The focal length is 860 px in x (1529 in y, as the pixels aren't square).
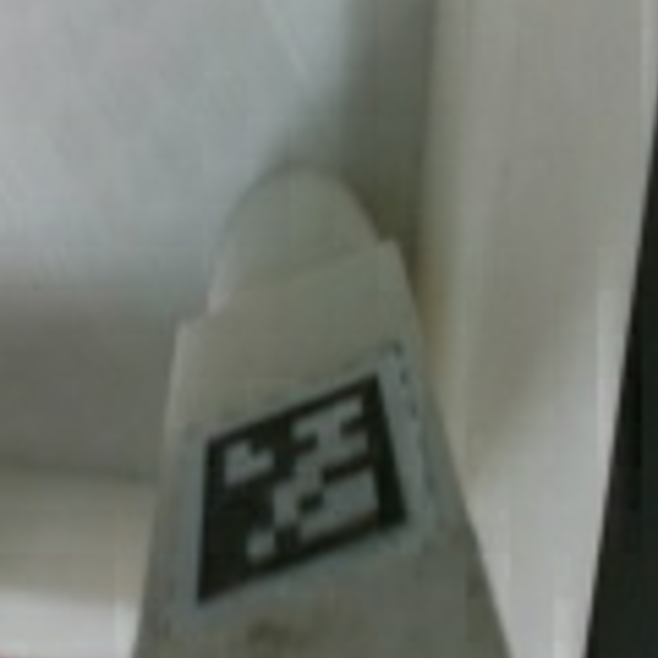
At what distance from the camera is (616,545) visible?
0.543 ft

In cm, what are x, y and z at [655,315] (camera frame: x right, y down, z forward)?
(5.8, -0.1, 15.7)

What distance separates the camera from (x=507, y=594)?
0.134 metres

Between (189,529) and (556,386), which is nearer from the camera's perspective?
(189,529)

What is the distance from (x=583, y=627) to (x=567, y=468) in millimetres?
16

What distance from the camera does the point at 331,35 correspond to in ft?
0.467

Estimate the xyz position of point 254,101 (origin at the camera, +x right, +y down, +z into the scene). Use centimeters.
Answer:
(-1.2, -2.1, 14.3)

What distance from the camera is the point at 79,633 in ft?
0.445

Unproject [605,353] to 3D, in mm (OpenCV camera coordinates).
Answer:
(40, 2, 128)

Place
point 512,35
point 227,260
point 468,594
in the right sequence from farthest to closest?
point 227,260 > point 512,35 > point 468,594

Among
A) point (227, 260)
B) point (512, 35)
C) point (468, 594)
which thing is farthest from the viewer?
point (227, 260)

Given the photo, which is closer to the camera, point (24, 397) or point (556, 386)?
point (556, 386)

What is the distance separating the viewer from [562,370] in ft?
0.419

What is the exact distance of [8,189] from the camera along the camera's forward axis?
0.143 m

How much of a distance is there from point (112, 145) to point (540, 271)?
0.229 ft

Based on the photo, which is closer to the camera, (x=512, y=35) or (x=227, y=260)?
(x=512, y=35)

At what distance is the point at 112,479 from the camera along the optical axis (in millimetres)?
153

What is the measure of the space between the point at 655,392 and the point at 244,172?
0.078m

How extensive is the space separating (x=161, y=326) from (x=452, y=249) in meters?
0.053

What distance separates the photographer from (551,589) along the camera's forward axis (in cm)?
13.4

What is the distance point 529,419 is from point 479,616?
6.1 centimetres

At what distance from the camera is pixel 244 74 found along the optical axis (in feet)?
0.467
